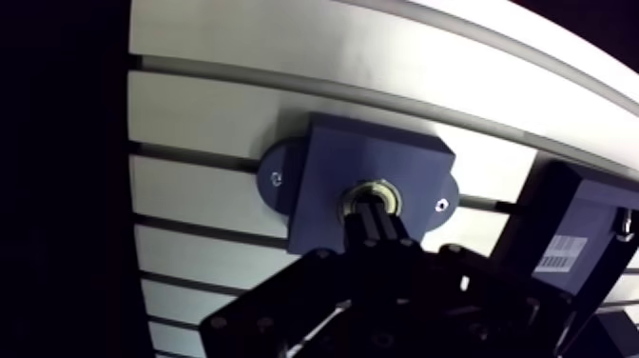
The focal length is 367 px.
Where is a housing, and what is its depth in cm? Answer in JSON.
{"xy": [328, 171], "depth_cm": 17.7}
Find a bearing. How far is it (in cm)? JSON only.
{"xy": [373, 198], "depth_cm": 17.7}
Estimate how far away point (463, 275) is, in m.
0.120
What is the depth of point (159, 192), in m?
0.209
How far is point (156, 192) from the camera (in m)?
0.209
